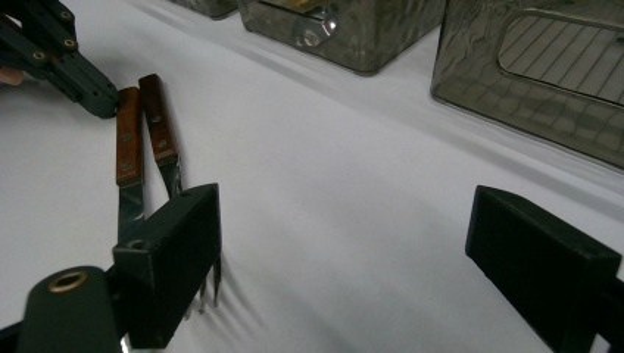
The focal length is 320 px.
<question>Determine the distance from the spot at x=52, y=81 to the fork seen at x=158, y=125. Answer in a sentence.</question>
<answer>distance from the spot at x=52, y=81 to the fork seen at x=158, y=125 is roughly 3.1 inches</answer>
<question>Quick one: depth of the knife seen at x=130, y=147? Answer in a sentence.</question>
<answer>The estimated depth of the knife seen at x=130, y=147 from the camera is 7.4 inches.</answer>
<question>Is the fork seen at x=158, y=125 farther from the camera than the spot at x=217, y=19, or is it the other way around? Answer in a sentence.</question>
<answer>Of the pair the fork seen at x=158, y=125 and the spot at x=217, y=19, the one farther out is the spot at x=217, y=19.</answer>
<question>How far is it from the knife seen at x=130, y=147 over to the spot at x=217, y=19? Answer in a sentence.</question>
<answer>The real-world distance between the knife seen at x=130, y=147 and the spot at x=217, y=19 is approximately 7.6 inches.</answer>
<question>How far away from the viewer does the spot at x=177, y=208 sit? Answer in a sentence.</question>
<answer>The distance between the lens and the spot at x=177, y=208 is 3.1 inches.</answer>
<question>Which is nearer to us in this shot, the spot at x=371, y=155 or the spot at x=52, y=81? Answer in a sentence.</question>
<answer>In the depth comparison of the spot at x=371, y=155 and the spot at x=52, y=81, the closer one is the spot at x=371, y=155.</answer>
